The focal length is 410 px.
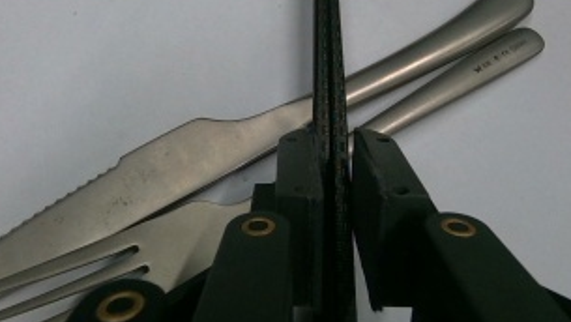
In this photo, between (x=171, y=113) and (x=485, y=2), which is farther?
(x=485, y=2)

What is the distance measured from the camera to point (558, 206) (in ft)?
0.407

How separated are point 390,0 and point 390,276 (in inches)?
4.62

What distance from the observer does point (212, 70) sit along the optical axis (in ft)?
0.440

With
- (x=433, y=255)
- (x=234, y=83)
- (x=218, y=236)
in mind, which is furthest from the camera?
(x=234, y=83)

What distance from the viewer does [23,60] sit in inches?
5.11

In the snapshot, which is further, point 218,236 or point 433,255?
point 218,236

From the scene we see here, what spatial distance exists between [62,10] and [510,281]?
0.152 meters

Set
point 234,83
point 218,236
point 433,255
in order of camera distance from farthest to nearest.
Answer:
point 234,83 > point 218,236 > point 433,255

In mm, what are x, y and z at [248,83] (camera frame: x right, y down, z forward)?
(-12, -26, 133)

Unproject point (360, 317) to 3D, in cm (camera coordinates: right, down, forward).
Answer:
(1.8, 3.6, 9.7)

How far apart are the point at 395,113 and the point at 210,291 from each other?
0.299 feet

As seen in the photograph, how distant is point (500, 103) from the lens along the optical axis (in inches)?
5.43

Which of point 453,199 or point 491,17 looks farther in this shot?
point 491,17

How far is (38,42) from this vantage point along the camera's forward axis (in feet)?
0.437

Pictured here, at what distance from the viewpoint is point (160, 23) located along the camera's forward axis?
0.459ft

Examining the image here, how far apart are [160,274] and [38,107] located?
0.213 feet

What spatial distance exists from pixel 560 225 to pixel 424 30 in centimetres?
8.0

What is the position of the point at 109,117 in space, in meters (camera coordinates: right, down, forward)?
(-0.053, -0.014, 0.124)

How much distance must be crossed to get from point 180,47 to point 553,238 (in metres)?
0.132

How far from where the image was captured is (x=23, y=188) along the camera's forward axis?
114 millimetres

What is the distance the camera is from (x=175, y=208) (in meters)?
0.115

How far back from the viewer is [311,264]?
73 mm
